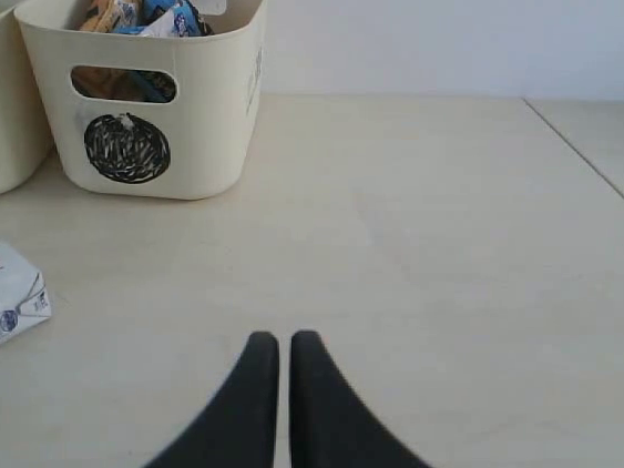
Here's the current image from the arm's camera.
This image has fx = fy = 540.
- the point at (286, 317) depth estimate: 37 cm.
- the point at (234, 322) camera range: 36 cm.
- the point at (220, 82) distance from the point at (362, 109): 28 cm.
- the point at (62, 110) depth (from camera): 41 cm.
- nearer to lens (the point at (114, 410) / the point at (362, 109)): The point at (114, 410).
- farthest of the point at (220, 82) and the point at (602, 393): The point at (220, 82).
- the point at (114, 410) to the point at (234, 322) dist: 9 cm.
